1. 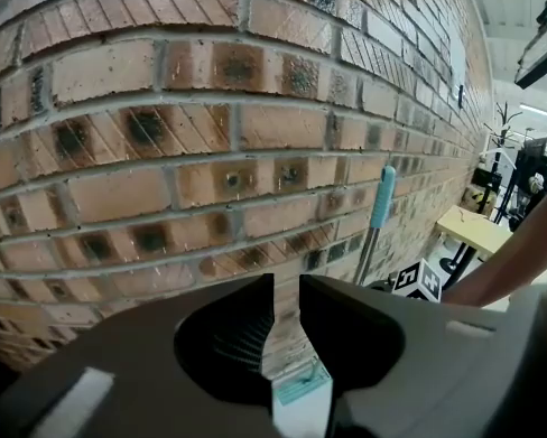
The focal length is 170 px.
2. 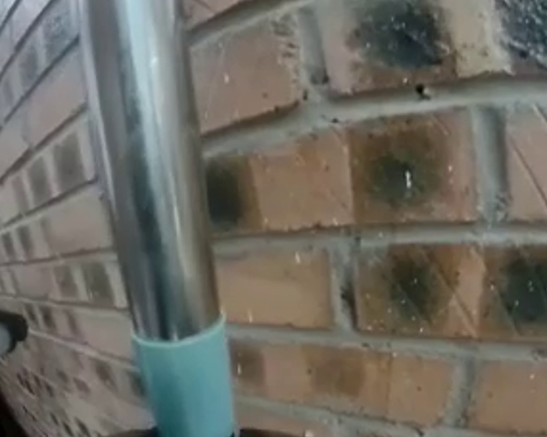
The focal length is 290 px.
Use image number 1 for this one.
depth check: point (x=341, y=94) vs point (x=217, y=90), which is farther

point (x=341, y=94)

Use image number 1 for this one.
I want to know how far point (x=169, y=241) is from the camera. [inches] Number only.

7.3

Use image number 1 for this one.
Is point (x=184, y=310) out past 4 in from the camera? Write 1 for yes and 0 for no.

0

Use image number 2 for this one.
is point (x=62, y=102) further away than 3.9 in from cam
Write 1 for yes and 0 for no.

1

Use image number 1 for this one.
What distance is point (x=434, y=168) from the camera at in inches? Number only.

17.5

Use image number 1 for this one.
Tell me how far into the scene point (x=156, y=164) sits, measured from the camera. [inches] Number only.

5.6

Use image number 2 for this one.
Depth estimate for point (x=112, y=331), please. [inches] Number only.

9.9

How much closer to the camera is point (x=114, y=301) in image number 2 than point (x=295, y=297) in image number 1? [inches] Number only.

5.3

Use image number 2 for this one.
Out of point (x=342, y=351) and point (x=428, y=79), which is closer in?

point (x=428, y=79)

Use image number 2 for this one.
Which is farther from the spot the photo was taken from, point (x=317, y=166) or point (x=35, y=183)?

point (x=35, y=183)

